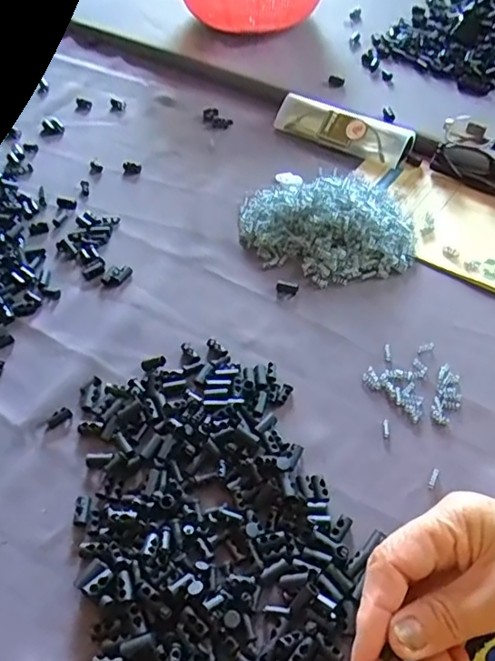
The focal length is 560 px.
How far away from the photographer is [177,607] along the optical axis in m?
0.319

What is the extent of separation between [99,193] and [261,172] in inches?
6.69

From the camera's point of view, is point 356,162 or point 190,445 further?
point 356,162

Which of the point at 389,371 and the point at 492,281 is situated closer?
the point at 389,371

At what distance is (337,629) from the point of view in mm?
313

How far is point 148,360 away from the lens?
44.5 centimetres

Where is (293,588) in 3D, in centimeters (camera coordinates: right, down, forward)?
(2.7, 15.3, 32.7)

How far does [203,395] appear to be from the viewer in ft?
1.377

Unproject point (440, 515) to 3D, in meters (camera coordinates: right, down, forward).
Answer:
(0.093, 0.088, 0.264)

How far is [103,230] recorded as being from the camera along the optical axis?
55.1cm

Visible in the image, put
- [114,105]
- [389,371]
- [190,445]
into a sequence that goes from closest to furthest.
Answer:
[190,445]
[389,371]
[114,105]

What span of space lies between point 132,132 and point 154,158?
0.077 metres

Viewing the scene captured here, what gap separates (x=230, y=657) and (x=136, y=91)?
65.1cm

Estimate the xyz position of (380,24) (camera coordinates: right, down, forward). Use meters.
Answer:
(0.183, -0.420, 0.780)

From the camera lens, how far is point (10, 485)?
15.36 inches

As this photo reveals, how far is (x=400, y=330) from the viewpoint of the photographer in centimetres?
45.7

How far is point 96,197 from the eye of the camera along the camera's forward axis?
59.1 centimetres

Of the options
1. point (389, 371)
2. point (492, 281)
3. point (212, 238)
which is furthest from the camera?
point (212, 238)

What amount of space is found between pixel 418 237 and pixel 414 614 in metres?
0.356

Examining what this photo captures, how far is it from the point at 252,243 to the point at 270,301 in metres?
0.070

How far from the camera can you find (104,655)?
1.023ft

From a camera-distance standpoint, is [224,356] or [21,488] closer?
[21,488]

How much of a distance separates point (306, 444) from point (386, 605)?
15.0cm
